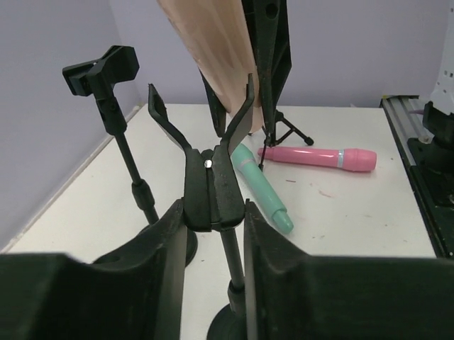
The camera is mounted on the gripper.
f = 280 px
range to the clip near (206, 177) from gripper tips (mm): 22
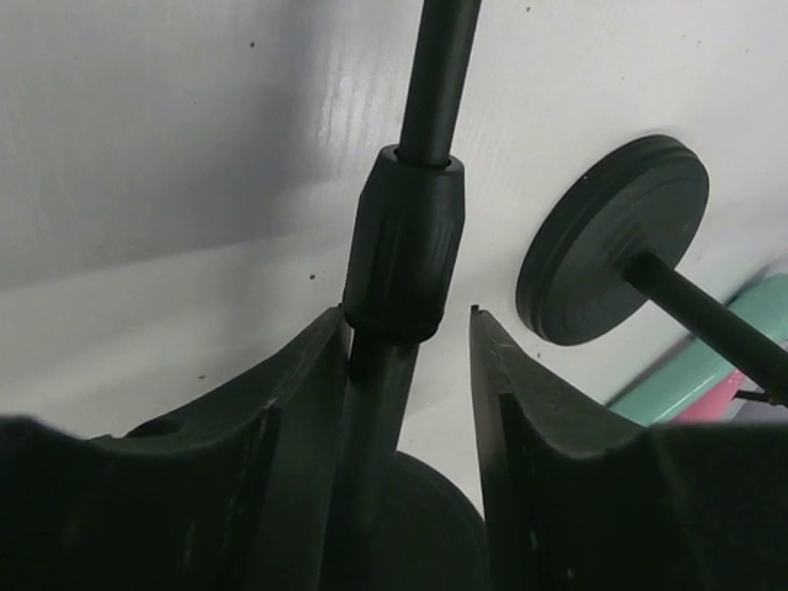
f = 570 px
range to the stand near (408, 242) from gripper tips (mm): 41
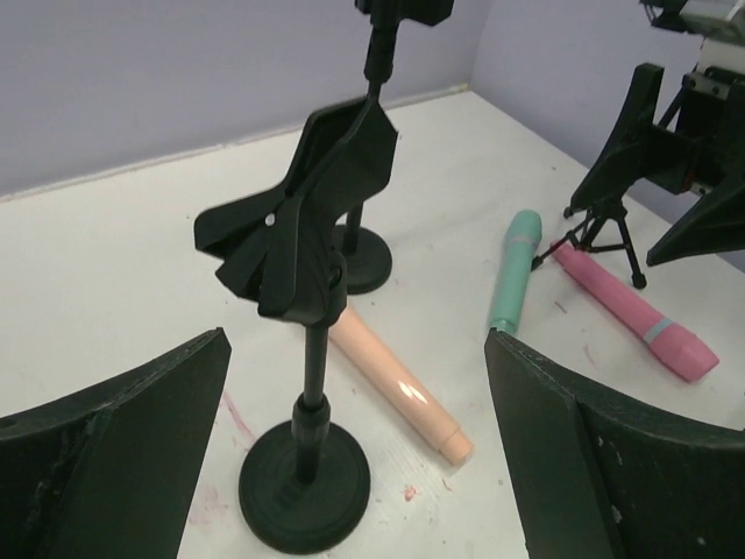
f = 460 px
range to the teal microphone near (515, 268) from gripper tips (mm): 448
